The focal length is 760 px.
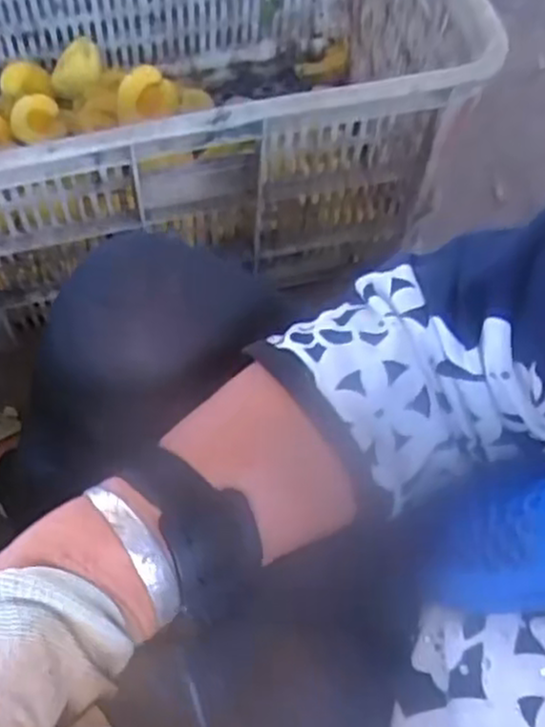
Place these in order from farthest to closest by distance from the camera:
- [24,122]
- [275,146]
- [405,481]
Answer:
[24,122] > [275,146] > [405,481]

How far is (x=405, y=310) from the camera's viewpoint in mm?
316

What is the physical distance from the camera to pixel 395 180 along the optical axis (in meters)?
0.743

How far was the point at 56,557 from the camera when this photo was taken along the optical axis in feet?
0.823

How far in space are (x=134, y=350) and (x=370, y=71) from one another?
678 millimetres

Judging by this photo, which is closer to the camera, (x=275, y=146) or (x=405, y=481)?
(x=405, y=481)

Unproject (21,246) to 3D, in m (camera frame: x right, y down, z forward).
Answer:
(-0.229, -0.102, 0.675)

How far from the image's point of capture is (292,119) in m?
0.630

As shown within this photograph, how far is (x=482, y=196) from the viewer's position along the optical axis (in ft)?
3.031

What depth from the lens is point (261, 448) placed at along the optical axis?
0.949 feet

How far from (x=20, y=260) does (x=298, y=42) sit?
45.6 centimetres

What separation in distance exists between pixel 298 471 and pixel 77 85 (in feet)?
2.298

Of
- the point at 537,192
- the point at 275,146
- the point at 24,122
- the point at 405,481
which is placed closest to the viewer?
the point at 405,481

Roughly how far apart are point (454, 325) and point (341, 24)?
737mm

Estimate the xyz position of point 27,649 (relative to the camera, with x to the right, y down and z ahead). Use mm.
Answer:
(-75, 88, 217)

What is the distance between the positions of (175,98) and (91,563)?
64.7 centimetres

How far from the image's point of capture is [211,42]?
922 millimetres

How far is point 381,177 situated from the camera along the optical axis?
72.6 cm

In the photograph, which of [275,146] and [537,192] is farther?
[537,192]

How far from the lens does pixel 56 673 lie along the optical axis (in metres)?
0.224

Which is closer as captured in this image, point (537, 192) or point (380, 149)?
point (380, 149)

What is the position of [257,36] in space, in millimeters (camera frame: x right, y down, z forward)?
(-25, -375, 932)

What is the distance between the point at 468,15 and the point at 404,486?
49.2 centimetres
